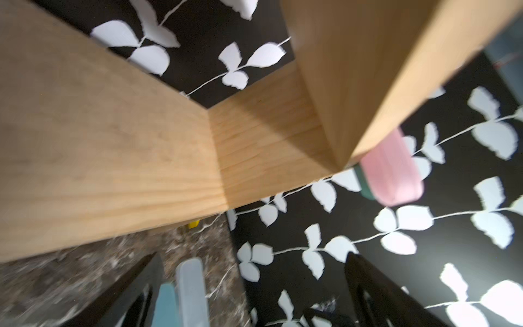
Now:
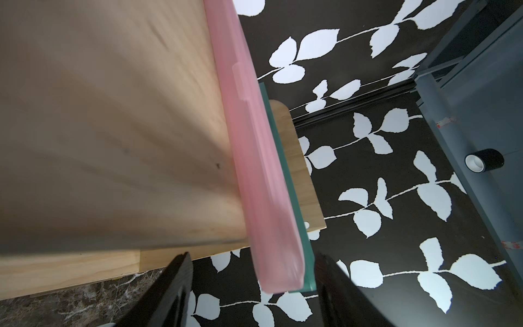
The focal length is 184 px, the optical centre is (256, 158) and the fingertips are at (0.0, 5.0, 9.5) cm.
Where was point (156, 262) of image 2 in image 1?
[240, 200]
